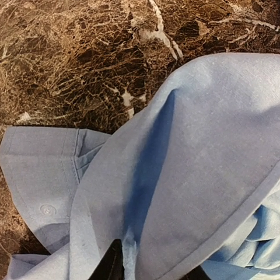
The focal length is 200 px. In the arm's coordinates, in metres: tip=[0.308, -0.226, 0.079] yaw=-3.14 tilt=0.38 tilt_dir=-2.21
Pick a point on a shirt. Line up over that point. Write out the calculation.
Shirt: pixel (223, 146)
Where the gripper would land: (138, 224)
Gap right in the picture ≈ 0.036 m
Gap up in the picture ≈ 0.050 m
Picture right, in the arm's axes = (cos(yaw), sin(yaw)) = (cos(-3.14), sin(-3.14)) = (-1.000, -0.002)
Picture up, in the arm's axes = (-sin(yaw), cos(yaw)) = (0.002, -1.000)
Move = gap right × picture right + gap up × picture up = 0.036 × (-1.000, -0.002) + 0.050 × (0.002, -1.000) = (-0.036, -0.050) m
Goal = tip + move = (0.308, -0.226) + (-0.036, -0.050) = (0.272, -0.276) m
Distance to move = √((-0.036)² + (-0.050)²) = 0.062 m
Lined up before moving (within 0.02 m)? 0.062 ≥ 0.02, so no
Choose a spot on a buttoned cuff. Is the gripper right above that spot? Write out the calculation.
Buttoned cuff: pixel (43, 175)
Where the gripper would land: (138, 224)
Gap right in the picture ≈ -0.063 m
Gap up in the picture ≈ 0.026 m
Picture right, in the arm's axes = (cos(yaw), sin(yaw)) = (cos(-3.14), sin(-3.14)) = (-1.000, -0.002)
Picture up, in the arm's axes = (-sin(yaw), cos(yaw)) = (0.002, -1.000)
Move = gap right × picture right + gap up × picture up = -0.063 × (-1.000, -0.002) + 0.026 × (0.002, -1.000) = (0.063, -0.026) m
Goal = tip + move = (0.308, -0.226) + (0.063, -0.026) = (0.371, -0.252) m
Distance to move = √(0.063² + (-0.026)²) = 0.068 m
Lined up (within 0.02 m)? 0.068 ≥ 0.02, so no
